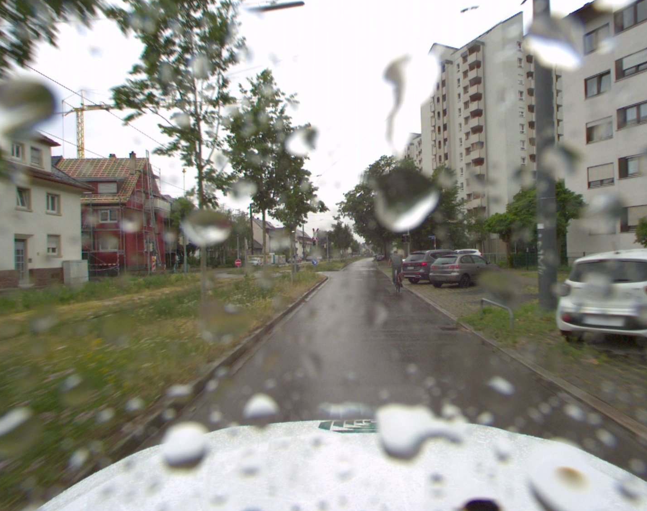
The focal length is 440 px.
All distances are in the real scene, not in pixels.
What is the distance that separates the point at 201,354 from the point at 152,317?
3167mm

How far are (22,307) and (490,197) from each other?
67.5 m

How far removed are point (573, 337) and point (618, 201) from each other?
2235 centimetres

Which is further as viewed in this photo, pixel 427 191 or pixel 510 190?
pixel 510 190

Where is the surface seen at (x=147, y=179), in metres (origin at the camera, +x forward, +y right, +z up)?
(45.53, -17.68, 7.64)

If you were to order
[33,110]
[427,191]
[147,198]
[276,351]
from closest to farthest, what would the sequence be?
[33,110], [276,351], [147,198], [427,191]

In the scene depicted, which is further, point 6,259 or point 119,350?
point 6,259

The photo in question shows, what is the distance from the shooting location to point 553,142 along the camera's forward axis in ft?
32.3

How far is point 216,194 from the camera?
891 cm

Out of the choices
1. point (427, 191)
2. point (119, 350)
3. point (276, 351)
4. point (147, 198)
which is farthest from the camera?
point (427, 191)

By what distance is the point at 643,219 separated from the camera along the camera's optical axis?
759 inches

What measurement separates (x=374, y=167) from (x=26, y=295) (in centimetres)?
4862

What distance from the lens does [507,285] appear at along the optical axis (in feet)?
57.3

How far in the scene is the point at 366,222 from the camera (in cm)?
6258

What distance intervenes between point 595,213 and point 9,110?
96.8ft

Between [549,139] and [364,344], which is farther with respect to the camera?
[549,139]

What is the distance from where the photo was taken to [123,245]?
140ft

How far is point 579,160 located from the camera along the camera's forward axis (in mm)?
26664

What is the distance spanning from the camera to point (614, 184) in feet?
81.2

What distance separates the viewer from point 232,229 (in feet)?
242

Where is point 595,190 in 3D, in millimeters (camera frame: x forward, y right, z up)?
(25793, 16620, 3905)

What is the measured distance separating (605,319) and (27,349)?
7571 mm

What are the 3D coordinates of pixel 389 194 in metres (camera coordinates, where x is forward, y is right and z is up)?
(56.97, 8.74, 7.89)
